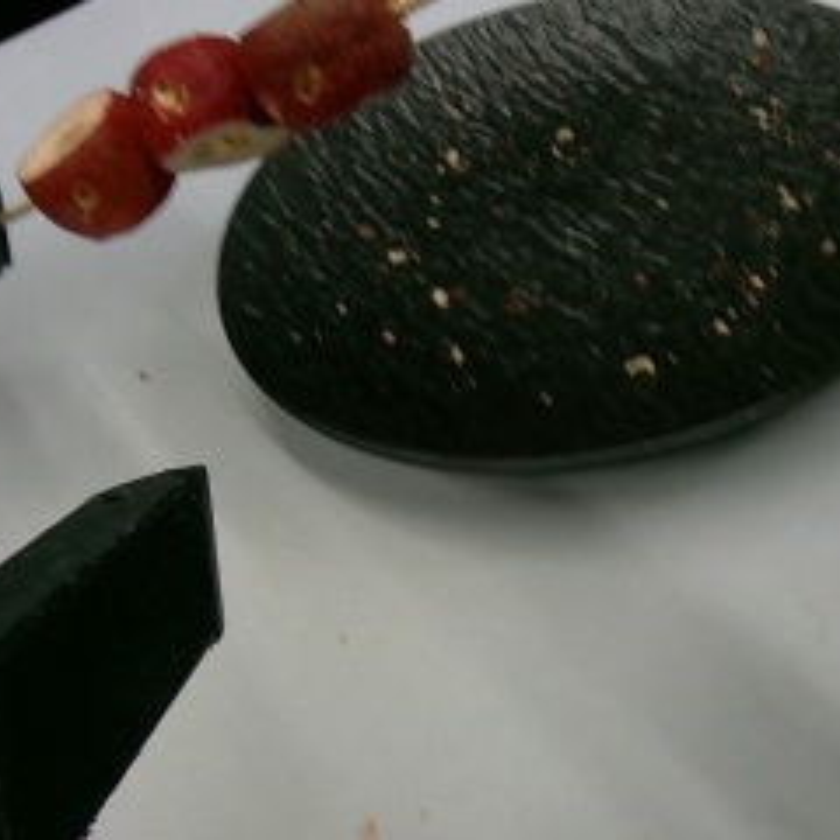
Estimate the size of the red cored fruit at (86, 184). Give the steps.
Real span ≈ 2.5 cm
Edges: (51, 219), (138, 133)
Span in pixels = √((138 - 51)² + (219 - 133)²) = 122 px
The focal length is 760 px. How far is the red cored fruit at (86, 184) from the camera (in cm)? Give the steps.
Distance from the camera = focal length × real span / span in pixels = 760 × 2.5 / 122 = 15.6 cm
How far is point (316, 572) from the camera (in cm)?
18.0
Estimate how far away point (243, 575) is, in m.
0.18
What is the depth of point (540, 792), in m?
0.14
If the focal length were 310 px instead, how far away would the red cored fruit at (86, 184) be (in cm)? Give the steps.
Distance from the camera = focal length × real span / span in pixels = 310 × 2.5 / 122 = 6.4 cm
